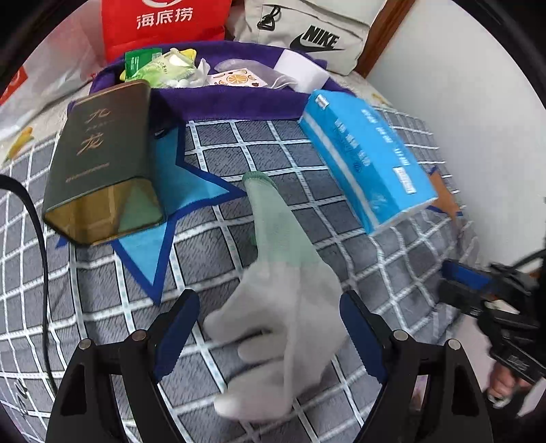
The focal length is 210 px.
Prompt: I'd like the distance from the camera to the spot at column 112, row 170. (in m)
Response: 0.083 metres or so.

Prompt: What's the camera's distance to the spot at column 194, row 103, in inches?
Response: The camera is 6.5 inches from the spot at column 194, row 103.

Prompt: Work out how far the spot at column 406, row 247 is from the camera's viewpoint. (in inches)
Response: Estimated at 7.8 inches.

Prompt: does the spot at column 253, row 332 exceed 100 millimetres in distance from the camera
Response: Yes

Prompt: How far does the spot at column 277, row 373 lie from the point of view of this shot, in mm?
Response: Depth: 116 millimetres.

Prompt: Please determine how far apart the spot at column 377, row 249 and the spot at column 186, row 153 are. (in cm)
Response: About 20.0 centimetres.

